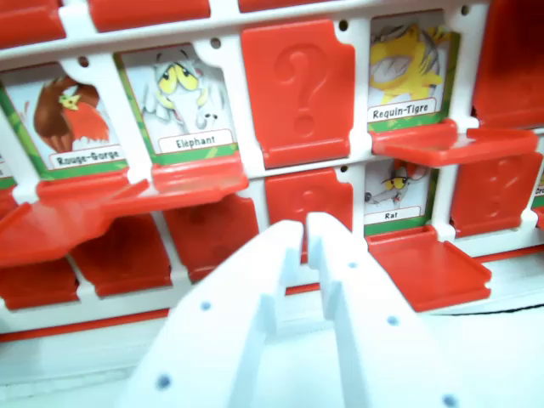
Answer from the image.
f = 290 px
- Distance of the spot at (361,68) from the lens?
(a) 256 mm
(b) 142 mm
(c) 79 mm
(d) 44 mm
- c
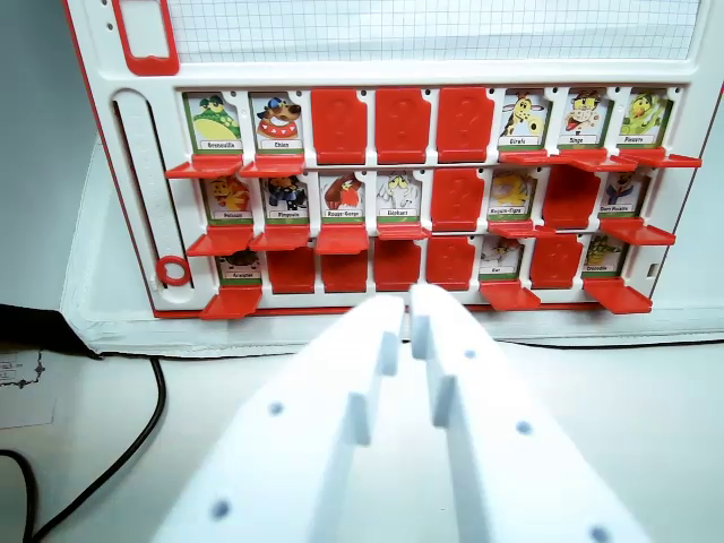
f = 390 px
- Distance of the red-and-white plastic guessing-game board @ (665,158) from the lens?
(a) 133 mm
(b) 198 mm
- b
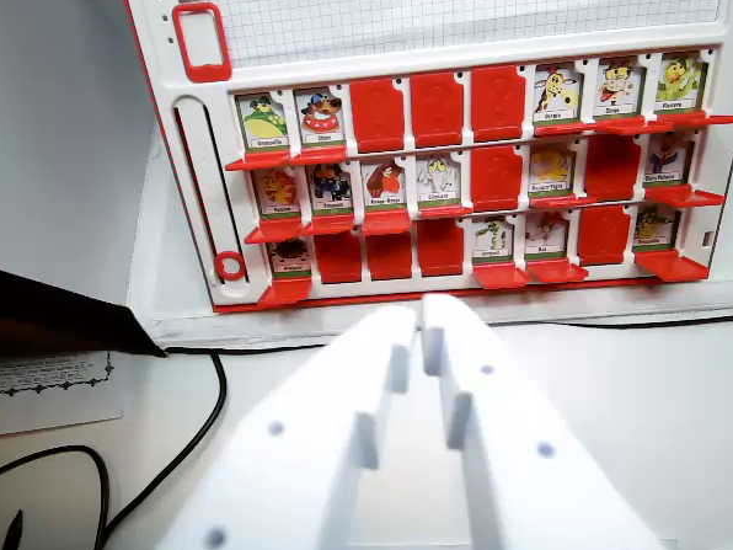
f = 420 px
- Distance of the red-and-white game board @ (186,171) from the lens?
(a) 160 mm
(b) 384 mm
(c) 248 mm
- c
